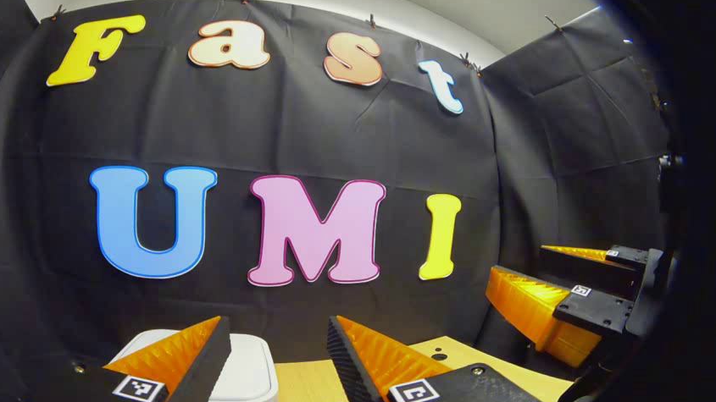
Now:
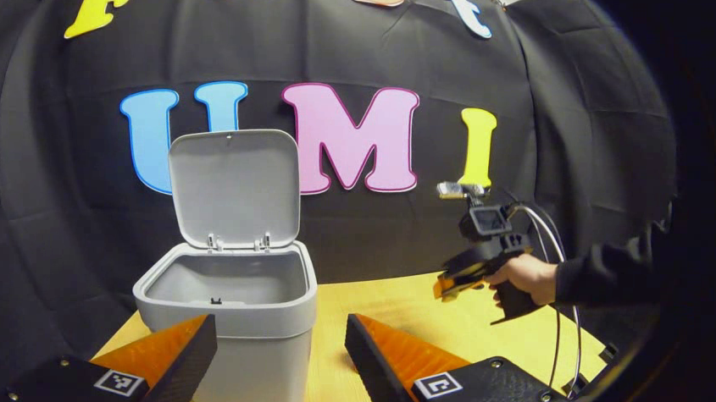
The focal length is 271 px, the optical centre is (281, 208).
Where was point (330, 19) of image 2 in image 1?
[305, 101]
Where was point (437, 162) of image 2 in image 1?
[400, 252]
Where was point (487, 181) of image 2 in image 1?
[450, 264]
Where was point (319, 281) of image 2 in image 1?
[279, 365]
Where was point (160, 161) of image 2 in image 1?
[125, 241]
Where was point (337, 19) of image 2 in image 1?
[313, 101]
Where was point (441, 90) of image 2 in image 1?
[407, 179]
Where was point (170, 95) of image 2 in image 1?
[140, 174]
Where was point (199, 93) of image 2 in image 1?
[169, 177]
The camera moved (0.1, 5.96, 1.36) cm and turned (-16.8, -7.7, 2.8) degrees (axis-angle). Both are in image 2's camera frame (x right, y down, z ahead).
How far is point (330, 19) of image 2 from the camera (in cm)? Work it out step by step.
Same point in image 1: (305, 101)
Lens distortion: too large to triangulate
Depth by eye ≈ 53.6 cm
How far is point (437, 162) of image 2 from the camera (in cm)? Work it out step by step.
Same point in image 1: (400, 252)
Lens distortion: too large to triangulate
Depth by eye ≈ 66.2 cm
